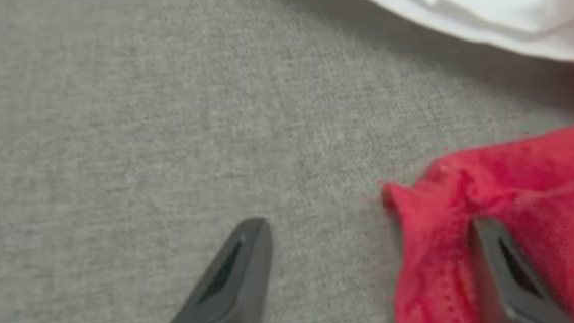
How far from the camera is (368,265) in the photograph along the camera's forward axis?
0.098 m

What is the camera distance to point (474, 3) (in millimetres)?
116

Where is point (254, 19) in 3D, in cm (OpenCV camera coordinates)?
(-0.9, -3.9, 14.3)

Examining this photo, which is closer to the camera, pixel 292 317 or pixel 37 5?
pixel 292 317

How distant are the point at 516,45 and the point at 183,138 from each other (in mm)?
81

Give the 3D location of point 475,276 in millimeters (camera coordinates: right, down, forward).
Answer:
(36, 22, 90)

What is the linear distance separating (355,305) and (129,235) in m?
0.047

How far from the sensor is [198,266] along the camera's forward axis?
0.100m

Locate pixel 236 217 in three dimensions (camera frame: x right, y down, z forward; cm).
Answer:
(-1.0, 1.2, 10.6)

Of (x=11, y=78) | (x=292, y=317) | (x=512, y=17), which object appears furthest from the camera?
(x=11, y=78)

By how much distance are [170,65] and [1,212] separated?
50mm

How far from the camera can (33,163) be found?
0.383 feet

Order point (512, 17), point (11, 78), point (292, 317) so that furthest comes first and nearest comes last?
point (11, 78) → point (512, 17) → point (292, 317)

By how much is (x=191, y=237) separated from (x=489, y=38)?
82 mm

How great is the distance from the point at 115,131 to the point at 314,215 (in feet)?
0.164

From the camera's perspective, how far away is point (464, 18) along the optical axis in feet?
0.385

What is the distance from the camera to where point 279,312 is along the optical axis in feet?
0.305

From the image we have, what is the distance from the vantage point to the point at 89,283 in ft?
0.326

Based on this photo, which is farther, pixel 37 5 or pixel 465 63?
pixel 37 5

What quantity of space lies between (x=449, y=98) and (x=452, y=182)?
0.096 ft

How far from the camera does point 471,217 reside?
0.095 metres

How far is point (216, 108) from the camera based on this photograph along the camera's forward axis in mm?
123
